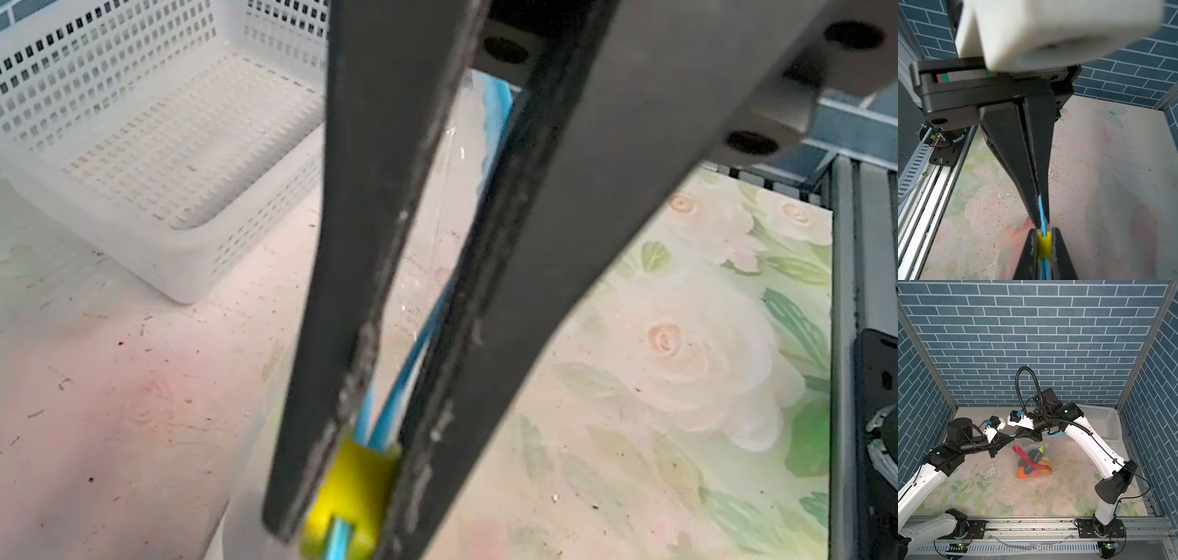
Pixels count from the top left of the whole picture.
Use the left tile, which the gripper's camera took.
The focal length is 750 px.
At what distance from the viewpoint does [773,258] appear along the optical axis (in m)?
0.666

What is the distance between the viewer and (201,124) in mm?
637

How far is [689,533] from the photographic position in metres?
0.493

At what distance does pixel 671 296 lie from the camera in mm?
617

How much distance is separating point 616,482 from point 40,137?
485 millimetres

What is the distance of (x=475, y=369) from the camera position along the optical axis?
0.279ft

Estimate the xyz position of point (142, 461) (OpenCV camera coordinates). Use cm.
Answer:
(-19.0, 10.5, 44.2)

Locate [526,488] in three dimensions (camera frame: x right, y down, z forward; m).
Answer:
(0.041, 0.118, 0.487)

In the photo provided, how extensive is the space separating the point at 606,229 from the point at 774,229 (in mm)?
655

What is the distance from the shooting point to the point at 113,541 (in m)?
0.409

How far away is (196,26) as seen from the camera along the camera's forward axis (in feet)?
2.226

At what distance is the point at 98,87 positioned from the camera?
1.942ft

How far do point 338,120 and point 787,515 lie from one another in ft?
1.658

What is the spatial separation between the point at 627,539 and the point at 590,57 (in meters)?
0.444

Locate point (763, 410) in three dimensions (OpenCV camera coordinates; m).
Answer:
(0.201, 0.080, 0.565)

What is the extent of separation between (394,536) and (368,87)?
48 millimetres

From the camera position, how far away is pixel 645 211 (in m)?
0.080

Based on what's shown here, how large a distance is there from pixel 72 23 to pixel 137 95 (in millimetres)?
91
